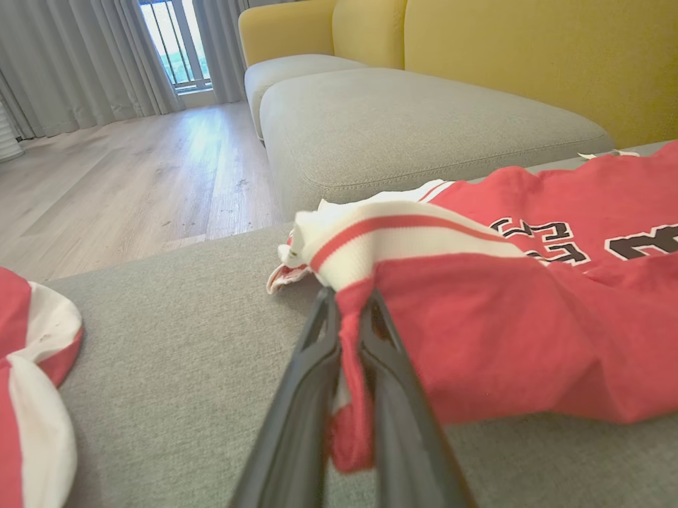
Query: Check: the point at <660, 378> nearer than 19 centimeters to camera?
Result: Yes.
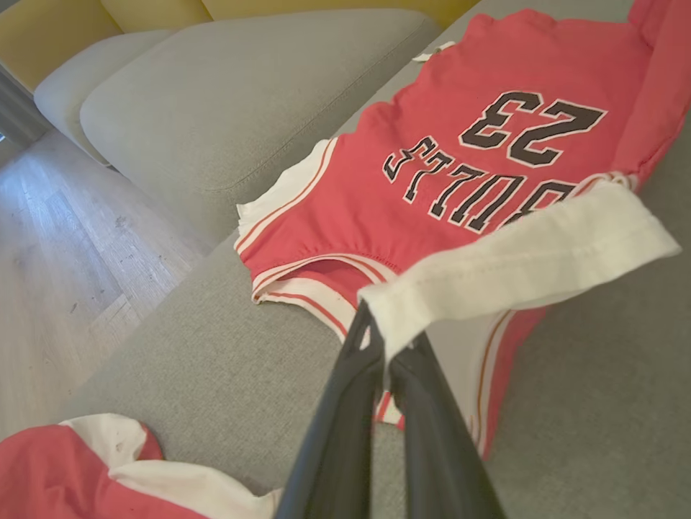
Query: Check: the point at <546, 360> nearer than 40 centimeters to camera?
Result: Yes.
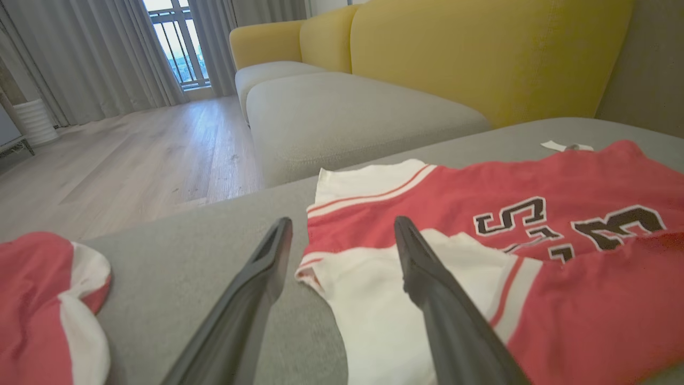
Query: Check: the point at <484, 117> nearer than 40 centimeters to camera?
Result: No.
